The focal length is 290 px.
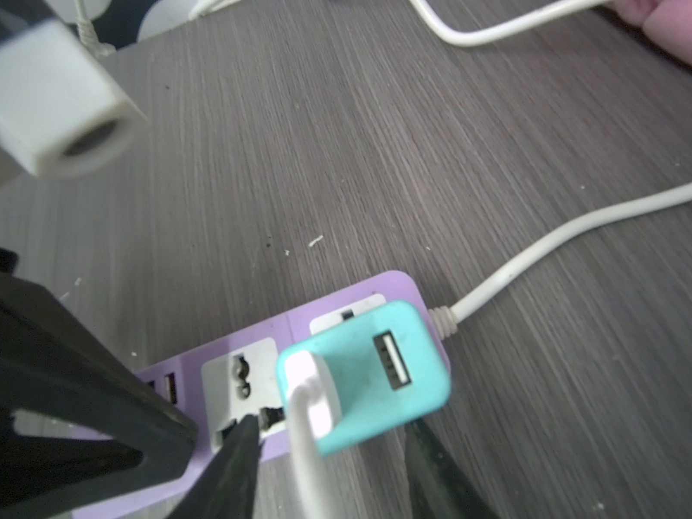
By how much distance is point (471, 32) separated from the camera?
19.8 cm

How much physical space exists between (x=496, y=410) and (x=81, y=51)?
7.03 inches

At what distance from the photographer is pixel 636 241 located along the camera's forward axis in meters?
0.139

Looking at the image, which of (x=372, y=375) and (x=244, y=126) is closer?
(x=372, y=375)

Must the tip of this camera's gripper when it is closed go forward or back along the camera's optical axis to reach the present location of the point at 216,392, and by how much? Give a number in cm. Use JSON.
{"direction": "forward", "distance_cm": 2.0}

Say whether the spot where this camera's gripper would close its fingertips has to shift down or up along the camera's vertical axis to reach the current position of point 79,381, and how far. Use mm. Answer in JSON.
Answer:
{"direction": "up", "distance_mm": 17}

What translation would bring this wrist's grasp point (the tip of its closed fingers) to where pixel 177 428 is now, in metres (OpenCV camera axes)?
(-0.059, 0.005, 0.007)

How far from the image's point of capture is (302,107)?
0.201 metres

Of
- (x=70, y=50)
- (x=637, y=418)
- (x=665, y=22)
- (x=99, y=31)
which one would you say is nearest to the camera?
(x=70, y=50)

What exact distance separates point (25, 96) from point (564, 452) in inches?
7.97

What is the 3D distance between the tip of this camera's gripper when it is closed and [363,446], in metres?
0.042

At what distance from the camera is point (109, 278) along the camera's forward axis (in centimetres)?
18.0

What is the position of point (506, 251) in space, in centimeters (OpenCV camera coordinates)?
(8.0, -0.4, 14.7)

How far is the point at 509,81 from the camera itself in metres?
0.180

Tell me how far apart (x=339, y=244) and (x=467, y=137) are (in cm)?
9.6

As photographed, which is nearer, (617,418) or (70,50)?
(70,50)

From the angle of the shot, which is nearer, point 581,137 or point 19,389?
point 19,389

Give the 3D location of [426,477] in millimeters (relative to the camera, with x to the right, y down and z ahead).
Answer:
(20, 50, 71)

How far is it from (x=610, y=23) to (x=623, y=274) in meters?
0.153

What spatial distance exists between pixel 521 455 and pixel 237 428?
112 mm

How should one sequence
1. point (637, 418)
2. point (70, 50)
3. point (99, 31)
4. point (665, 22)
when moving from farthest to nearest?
point (99, 31), point (665, 22), point (637, 418), point (70, 50)

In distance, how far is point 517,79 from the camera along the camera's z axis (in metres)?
0.179

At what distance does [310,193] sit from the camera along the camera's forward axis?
0.177 metres

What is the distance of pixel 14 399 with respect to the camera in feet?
0.246

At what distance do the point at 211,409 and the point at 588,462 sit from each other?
0.490 ft

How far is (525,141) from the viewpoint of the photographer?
16.5 cm

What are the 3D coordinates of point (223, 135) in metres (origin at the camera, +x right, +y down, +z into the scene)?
(-0.087, -0.082, 0.205)
